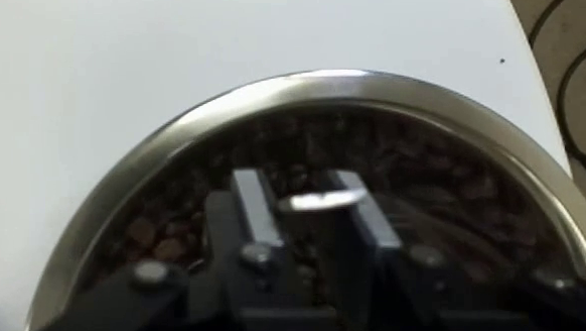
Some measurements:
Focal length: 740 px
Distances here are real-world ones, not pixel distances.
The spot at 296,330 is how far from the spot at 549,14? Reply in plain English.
That's roughly 1.203 m.
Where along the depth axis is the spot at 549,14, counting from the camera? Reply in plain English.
I'd say 1.215 m.
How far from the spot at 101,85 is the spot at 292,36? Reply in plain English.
Looks like 0.080 m.
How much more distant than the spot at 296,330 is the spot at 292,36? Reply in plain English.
Roughly 0.200 m farther from the camera.
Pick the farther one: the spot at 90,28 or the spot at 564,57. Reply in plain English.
The more distant is the spot at 564,57.
